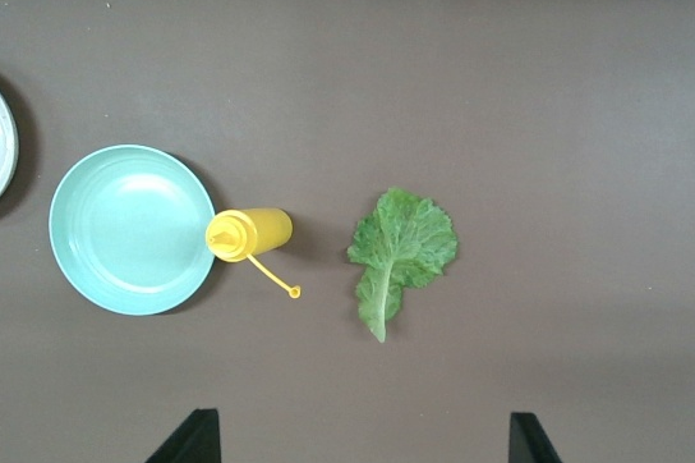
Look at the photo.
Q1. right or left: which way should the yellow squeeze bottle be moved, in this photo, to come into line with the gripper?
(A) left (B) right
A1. B

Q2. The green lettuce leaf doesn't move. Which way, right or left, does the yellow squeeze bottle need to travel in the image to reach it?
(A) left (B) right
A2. B

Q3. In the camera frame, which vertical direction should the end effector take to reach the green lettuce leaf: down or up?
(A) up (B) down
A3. A

